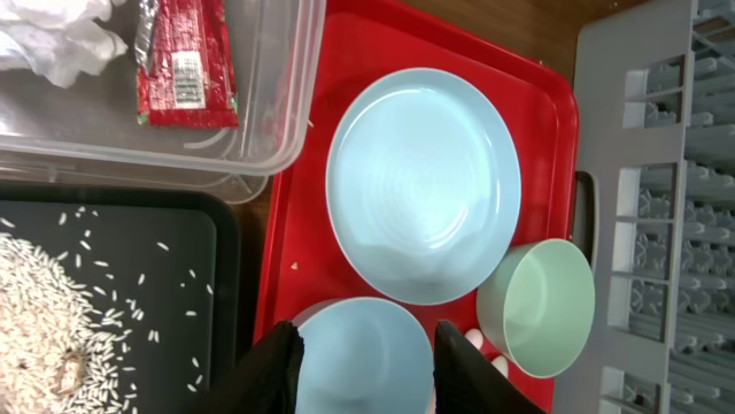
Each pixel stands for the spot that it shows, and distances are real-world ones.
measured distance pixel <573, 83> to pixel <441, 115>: 0.191 meters
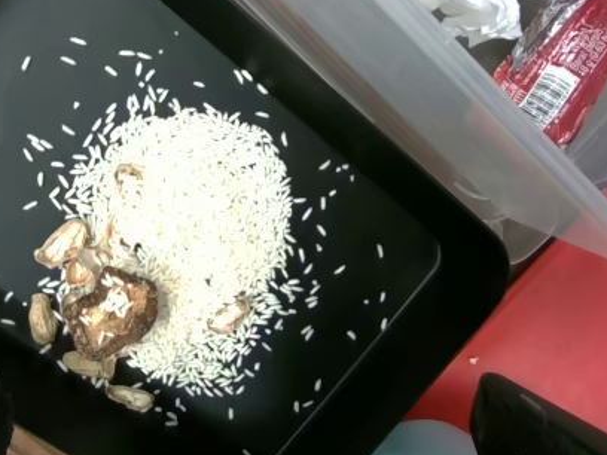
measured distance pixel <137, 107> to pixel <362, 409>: 0.180 meters
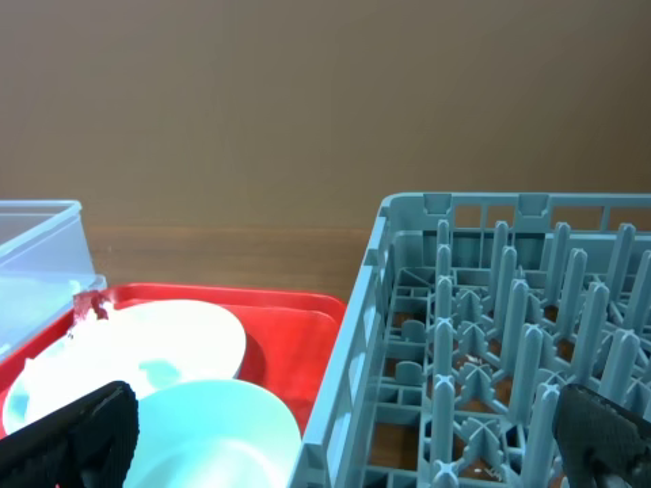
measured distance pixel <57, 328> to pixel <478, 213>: 0.449 meters
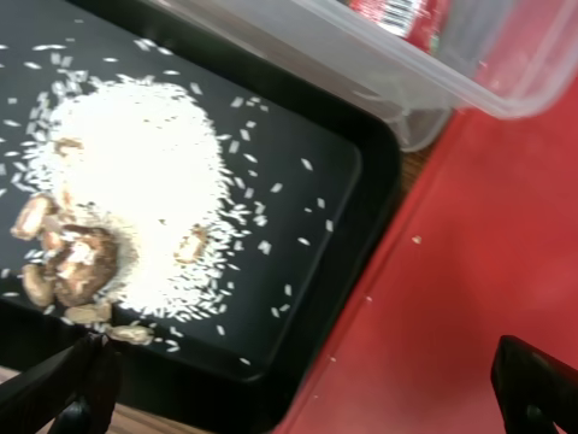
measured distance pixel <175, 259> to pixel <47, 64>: 0.123 meters
